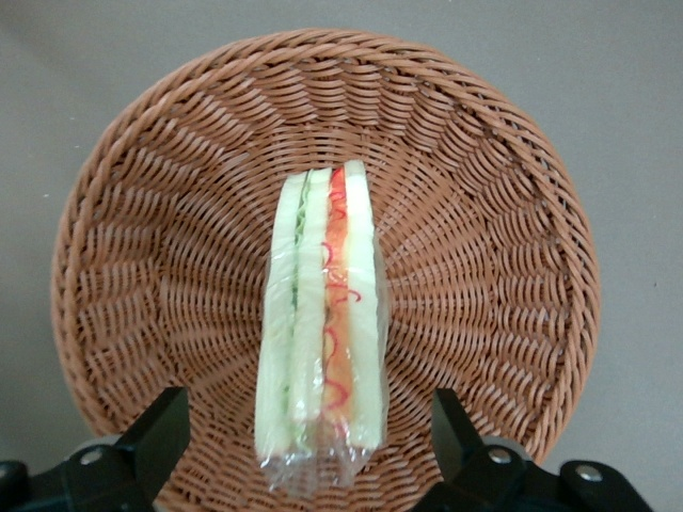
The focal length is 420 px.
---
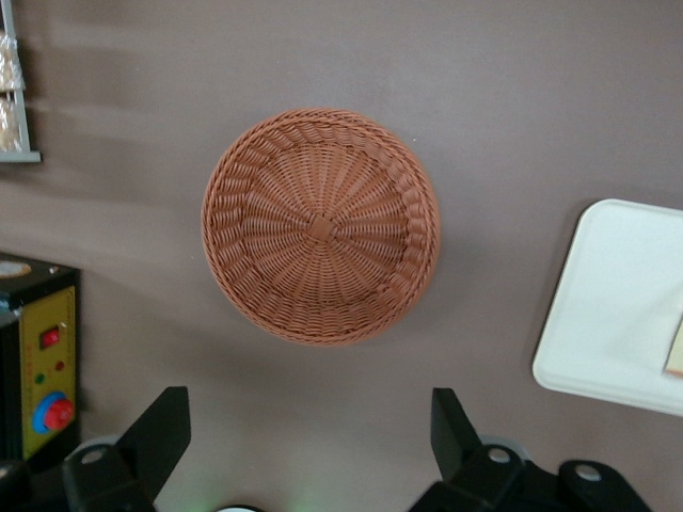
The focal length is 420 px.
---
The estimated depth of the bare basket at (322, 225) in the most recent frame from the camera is 54 cm.
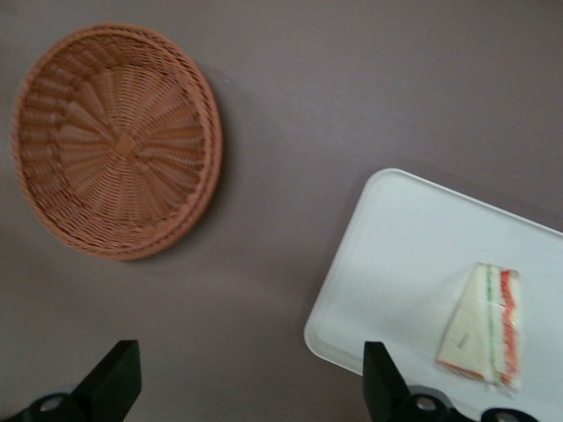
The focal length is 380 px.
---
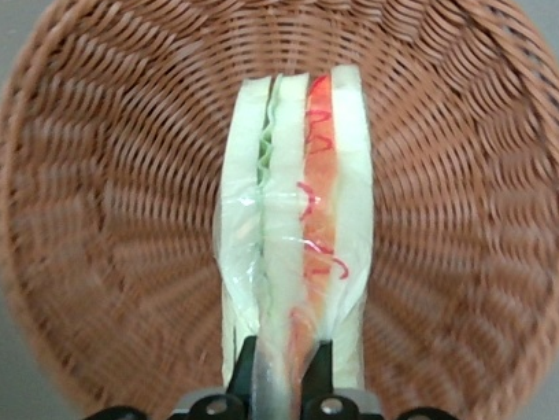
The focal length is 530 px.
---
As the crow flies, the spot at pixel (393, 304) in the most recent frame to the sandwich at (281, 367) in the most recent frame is 16 cm.
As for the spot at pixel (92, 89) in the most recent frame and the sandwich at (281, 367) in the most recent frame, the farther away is the spot at pixel (92, 89) in the most recent frame.
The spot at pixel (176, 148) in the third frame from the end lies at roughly 55 cm from the camera.
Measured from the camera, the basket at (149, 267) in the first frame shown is 26 cm away.
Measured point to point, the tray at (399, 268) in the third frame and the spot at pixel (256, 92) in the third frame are 29 cm apart.
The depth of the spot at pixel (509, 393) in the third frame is 47 cm.
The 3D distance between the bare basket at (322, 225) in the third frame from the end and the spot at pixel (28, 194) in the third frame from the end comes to 43 cm.
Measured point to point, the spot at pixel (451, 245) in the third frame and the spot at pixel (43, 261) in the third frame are 58 cm apart.
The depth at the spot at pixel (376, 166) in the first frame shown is 25 cm.
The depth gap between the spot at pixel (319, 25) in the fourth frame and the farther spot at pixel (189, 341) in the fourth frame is 5 cm.
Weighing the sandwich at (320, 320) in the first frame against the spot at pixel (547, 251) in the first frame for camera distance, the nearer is the sandwich at (320, 320) in the first frame.
